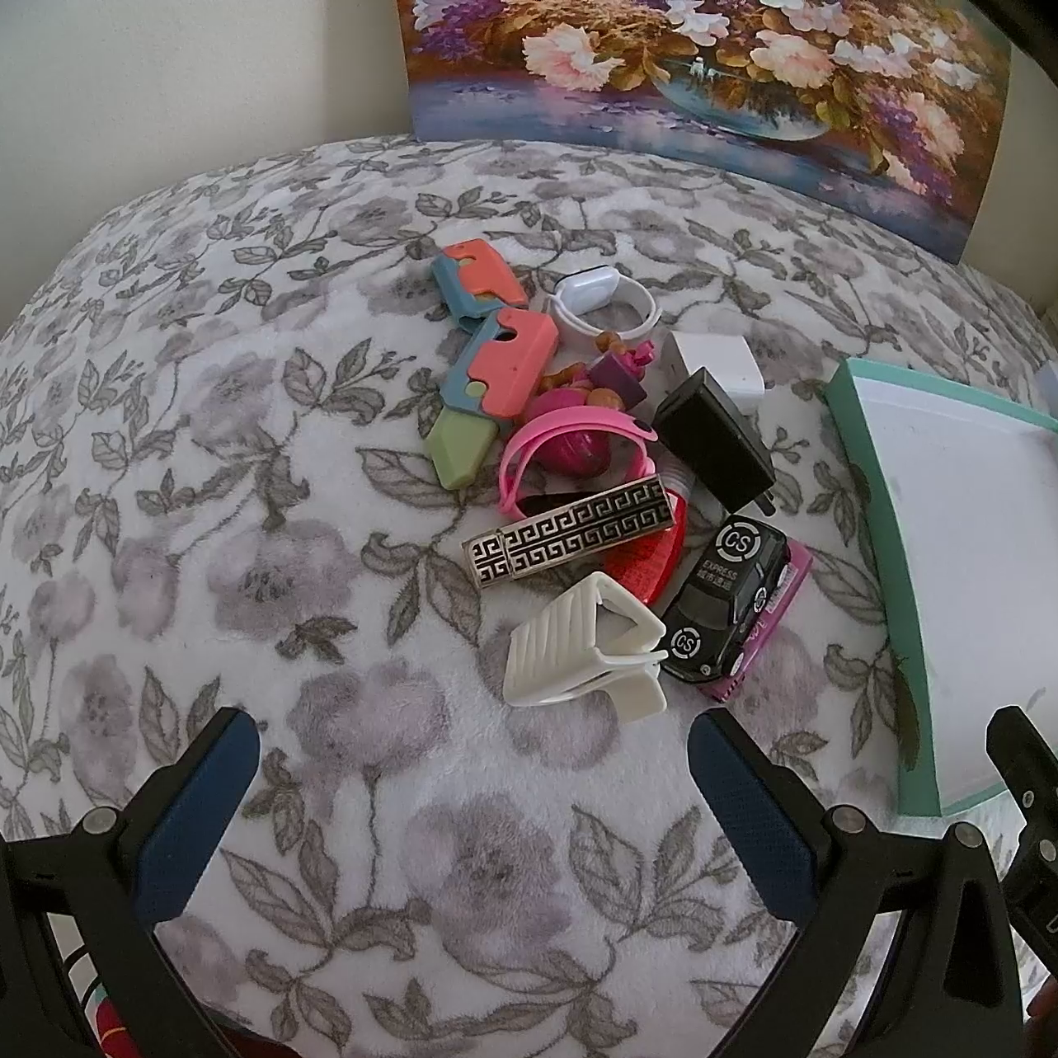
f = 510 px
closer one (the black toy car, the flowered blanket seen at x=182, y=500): the black toy car
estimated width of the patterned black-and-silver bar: 0.02 metres
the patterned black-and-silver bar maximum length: 0.08 metres
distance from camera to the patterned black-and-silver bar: 0.18 metres
